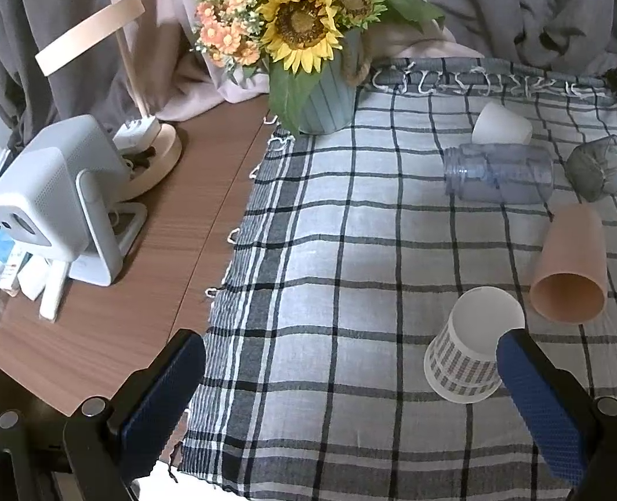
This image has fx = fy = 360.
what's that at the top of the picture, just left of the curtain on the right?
a pot of flowers with a sunflower

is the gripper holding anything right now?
no, it's open and empty

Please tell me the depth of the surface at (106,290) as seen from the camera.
42.8 centimetres.

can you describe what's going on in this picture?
a gripper is reaching over a wooden table partly covered by a checked, fringed cloth. several cups and containers are on the cloth, some of them tipped over, and there's a pot of flowers at the back. a white device on a stand and a curved wooden stand sit on the bare wood to the left.

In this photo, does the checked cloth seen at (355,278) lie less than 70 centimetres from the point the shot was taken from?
yes

